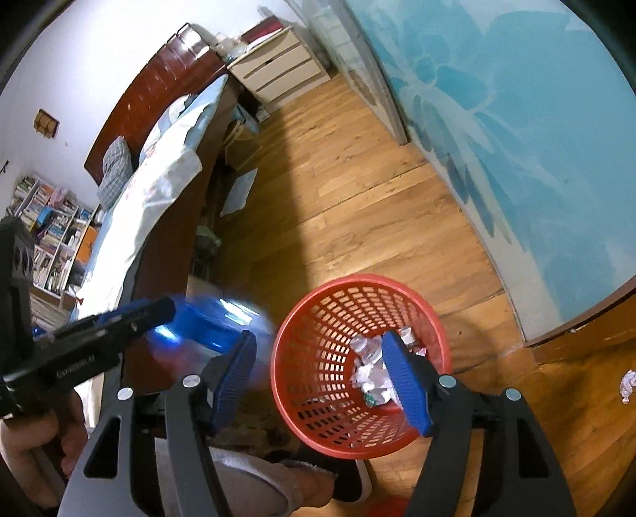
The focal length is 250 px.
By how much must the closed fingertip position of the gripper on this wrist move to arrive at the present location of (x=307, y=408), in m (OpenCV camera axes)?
(-0.021, 0.191, 0.238)

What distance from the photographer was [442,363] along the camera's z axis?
0.253m

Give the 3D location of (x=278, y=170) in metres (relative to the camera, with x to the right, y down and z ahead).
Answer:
(-0.187, -0.470, 1.051)

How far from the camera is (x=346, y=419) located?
1.270 feet

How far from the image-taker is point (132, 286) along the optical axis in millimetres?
370

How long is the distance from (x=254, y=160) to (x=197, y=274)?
71.9 centimetres

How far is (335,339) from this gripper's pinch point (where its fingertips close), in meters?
0.363

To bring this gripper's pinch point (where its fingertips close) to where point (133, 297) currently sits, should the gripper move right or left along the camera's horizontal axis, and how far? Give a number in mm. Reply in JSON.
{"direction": "left", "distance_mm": 353}

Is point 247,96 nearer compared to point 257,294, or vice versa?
point 257,294

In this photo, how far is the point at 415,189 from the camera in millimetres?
651

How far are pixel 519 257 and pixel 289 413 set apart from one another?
17.82 inches

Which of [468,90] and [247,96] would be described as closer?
[468,90]

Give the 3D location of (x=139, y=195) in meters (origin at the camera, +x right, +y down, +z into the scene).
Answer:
(-0.410, -0.176, 0.428)

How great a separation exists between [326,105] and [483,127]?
1151 mm

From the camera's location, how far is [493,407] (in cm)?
6.4

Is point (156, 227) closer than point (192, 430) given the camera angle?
No

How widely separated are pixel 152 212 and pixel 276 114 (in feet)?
4.454

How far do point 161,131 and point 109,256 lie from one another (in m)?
1.503

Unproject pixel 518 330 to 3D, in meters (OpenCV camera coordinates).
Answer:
(0.429, 0.124, 0.386)

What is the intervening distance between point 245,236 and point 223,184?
556 millimetres

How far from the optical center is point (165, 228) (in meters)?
0.501

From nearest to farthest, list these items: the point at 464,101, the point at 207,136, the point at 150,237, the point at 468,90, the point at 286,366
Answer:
the point at 468,90
the point at 464,101
the point at 286,366
the point at 150,237
the point at 207,136

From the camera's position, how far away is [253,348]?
11.4cm

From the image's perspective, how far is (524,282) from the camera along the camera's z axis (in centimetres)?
32.0

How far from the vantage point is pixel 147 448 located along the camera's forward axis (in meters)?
0.055

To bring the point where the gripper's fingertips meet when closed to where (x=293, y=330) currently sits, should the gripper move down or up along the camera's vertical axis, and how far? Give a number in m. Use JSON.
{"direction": "down", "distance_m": 0.062}

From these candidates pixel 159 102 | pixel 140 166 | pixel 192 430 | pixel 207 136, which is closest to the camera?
pixel 192 430
